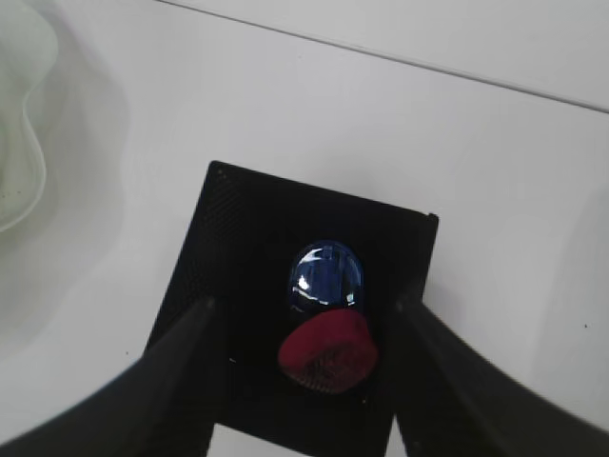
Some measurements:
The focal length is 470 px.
1. What's the depth of the red-and-blue pencil sharpener seen at <325, 330> in this frame? Round it. Say it as you would aloud.
Twelve centimetres.
2. If I'm looking through this camera, how far away is the spot at <126, 51>? Round it. Say it as you would aloud.
Twenty-eight centimetres.
3. How far away does the spot at <284, 52> sit from the point where this was shot? Round it. Say it as you would aloud.
Twenty-seven centimetres.
